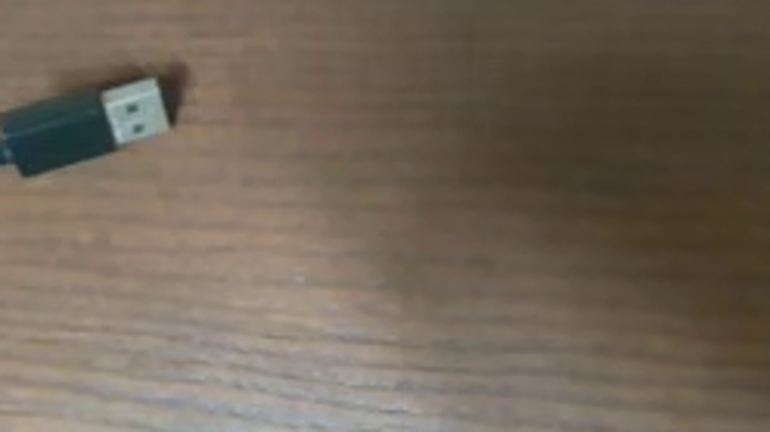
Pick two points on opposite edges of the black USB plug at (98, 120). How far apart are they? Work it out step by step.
Real size ≈ 3.6 cm
Edges: (2, 148), (169, 100)
Apparent size = sqrt((169 - 2)^2 + (148 - 100)^2) = 174 px
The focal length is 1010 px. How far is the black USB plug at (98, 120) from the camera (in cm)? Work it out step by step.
Distance = focal length * real size / apparent size = 1010 * 3.6 / 174 = 20.9 cm
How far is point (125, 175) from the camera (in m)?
0.216
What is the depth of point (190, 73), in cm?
21.5
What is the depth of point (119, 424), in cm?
21.3
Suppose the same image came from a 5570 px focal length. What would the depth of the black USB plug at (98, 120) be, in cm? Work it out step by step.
Distance = focal length * real size / apparent size = 5570 * 3.6 / 174 = 115.2 cm
